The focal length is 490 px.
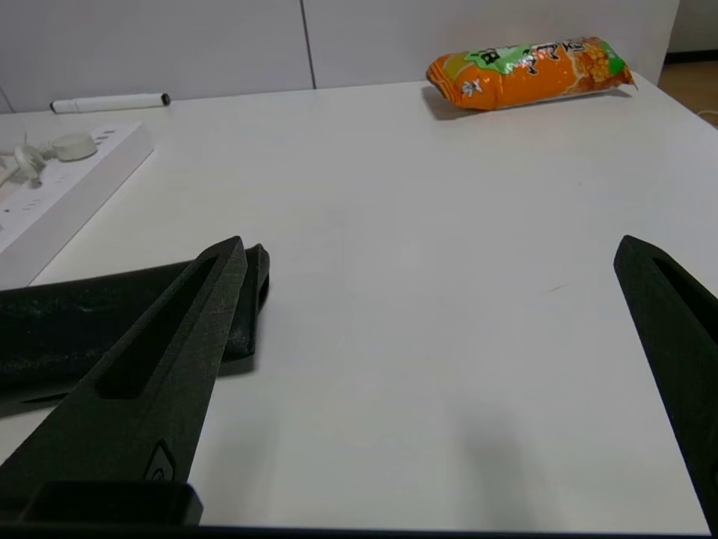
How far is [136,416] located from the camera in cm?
7.9

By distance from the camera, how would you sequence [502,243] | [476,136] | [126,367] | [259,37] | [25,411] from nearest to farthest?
[126,367] < [25,411] < [502,243] < [476,136] < [259,37]

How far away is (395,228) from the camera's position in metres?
0.371

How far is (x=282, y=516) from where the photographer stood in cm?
20.7

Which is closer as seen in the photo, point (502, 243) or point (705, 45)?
point (502, 243)

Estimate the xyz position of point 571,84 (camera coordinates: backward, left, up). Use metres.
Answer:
(-0.513, -0.230, 0.200)

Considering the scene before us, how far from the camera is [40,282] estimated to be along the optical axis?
1.205ft

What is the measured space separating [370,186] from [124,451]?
369 mm

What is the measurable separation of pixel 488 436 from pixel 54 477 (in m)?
0.192

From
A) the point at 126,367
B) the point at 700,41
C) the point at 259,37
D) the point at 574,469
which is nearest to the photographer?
the point at 126,367

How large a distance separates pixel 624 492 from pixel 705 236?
0.214 m

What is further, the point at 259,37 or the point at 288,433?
the point at 259,37

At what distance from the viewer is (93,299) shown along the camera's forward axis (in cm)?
29.2

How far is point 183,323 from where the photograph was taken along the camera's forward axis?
0.329ft

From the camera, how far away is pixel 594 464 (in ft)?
0.673

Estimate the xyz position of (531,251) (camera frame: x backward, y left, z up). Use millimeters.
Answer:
(-328, -119, 12)

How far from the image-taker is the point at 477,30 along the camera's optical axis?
1.946ft

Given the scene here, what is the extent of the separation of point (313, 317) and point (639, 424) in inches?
7.26

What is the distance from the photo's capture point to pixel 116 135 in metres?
0.501

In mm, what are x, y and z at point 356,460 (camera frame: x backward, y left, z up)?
(-223, 1, -88)

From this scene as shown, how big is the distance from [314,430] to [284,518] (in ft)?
0.142

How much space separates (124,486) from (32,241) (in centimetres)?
37.5

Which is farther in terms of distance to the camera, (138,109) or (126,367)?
(138,109)
